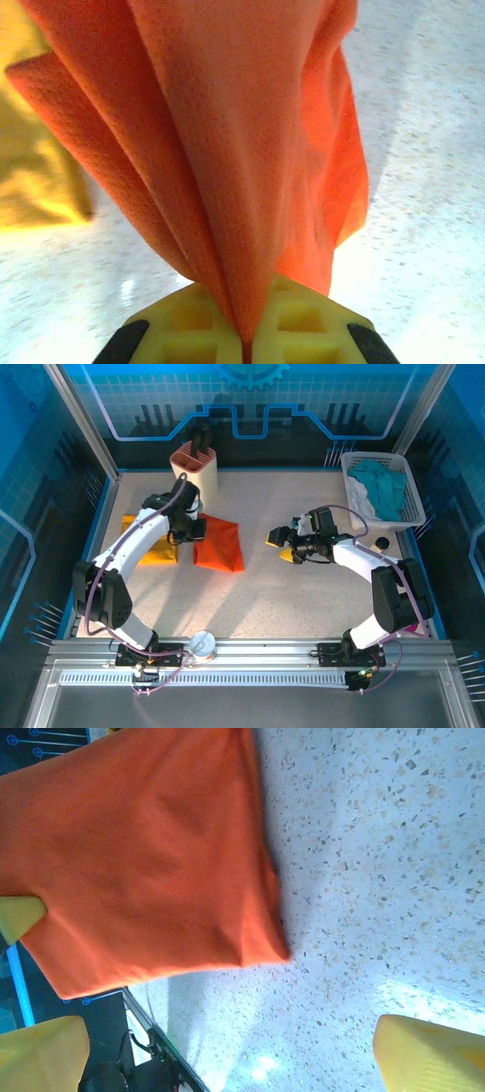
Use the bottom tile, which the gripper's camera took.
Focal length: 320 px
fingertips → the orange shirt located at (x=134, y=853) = 181 mm
